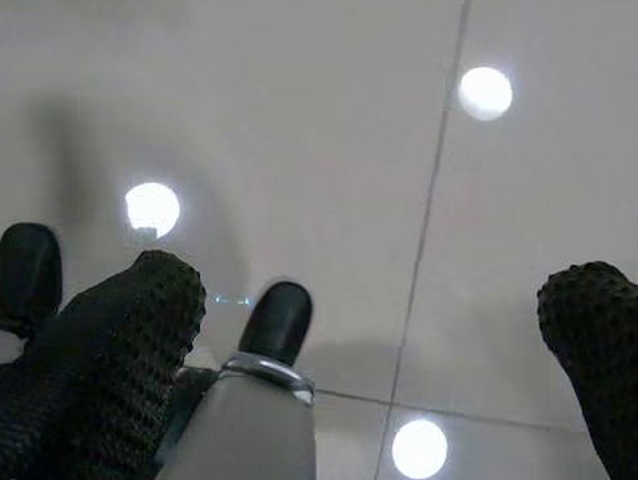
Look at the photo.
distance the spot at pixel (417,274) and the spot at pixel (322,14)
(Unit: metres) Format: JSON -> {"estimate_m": 0.320}
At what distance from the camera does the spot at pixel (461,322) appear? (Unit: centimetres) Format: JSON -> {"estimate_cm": 62.5}
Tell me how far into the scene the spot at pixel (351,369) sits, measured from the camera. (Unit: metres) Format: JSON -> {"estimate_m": 0.625}
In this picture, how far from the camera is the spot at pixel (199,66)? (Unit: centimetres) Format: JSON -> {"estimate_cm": 61.4}
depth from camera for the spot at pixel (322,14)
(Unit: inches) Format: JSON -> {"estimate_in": 24.4}
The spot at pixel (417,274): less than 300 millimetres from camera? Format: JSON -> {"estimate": false}
